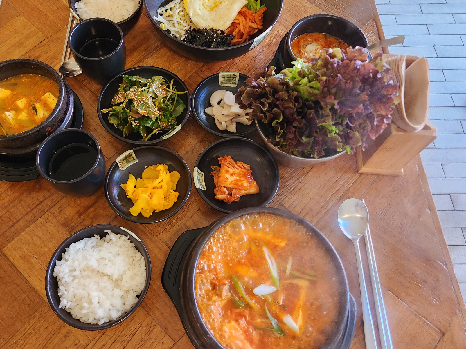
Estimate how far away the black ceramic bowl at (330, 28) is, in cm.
55.6
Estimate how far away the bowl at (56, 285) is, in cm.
43.9
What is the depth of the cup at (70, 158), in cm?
48.4
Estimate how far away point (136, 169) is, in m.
0.49
